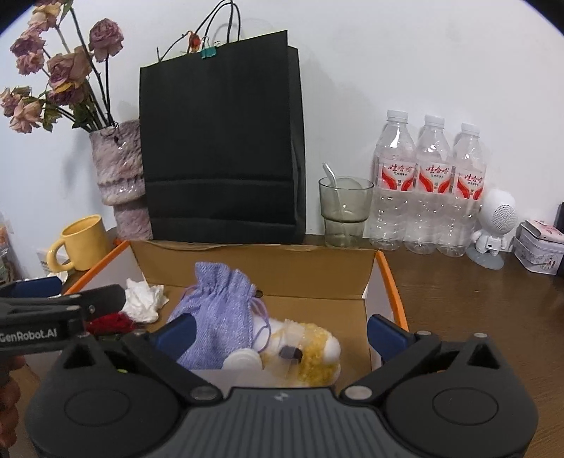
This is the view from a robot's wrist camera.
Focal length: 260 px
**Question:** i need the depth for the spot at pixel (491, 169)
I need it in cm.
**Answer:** roughly 34 cm

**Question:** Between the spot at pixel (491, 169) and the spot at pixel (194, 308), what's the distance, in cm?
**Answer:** roughly 51 cm

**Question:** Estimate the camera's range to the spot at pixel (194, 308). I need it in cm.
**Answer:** roughly 23 cm

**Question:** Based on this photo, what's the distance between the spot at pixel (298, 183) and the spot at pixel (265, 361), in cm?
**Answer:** roughly 25 cm

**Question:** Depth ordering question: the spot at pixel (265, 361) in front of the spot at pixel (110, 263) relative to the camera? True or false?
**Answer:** true

